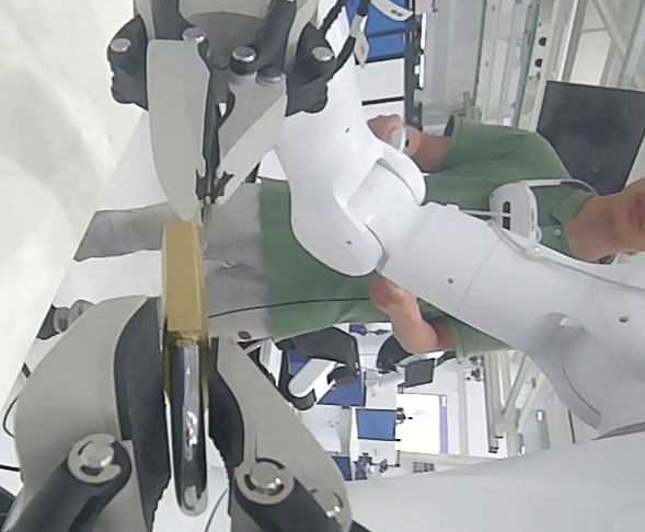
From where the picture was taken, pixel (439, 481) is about 0.38 m away.
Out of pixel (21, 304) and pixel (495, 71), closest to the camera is pixel (21, 304).
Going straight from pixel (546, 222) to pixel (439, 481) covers 0.87 m.
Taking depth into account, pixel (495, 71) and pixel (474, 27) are 0.50 m apart.
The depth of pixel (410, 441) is 4.54 m.
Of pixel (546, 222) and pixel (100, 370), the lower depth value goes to pixel (100, 370).
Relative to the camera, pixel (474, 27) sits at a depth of 5.88 m.
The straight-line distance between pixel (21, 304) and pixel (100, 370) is 0.38 m.
